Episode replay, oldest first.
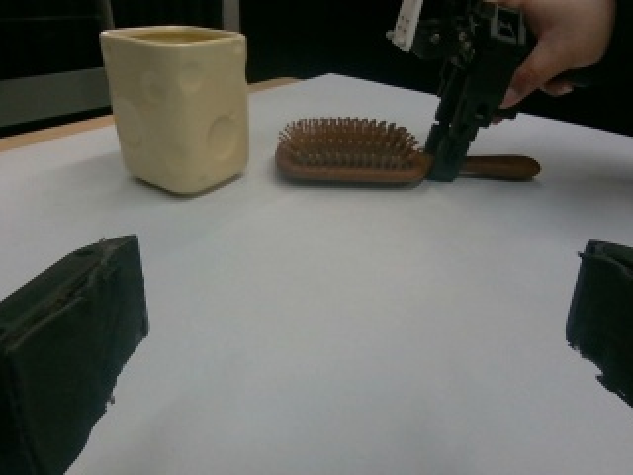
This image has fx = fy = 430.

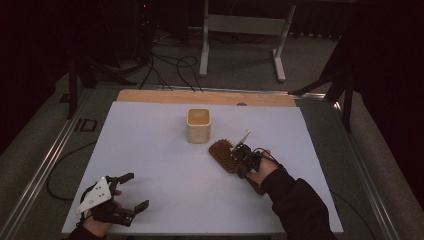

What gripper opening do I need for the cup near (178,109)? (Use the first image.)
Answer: approx. 99 millimeters
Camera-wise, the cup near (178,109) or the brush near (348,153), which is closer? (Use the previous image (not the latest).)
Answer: the cup
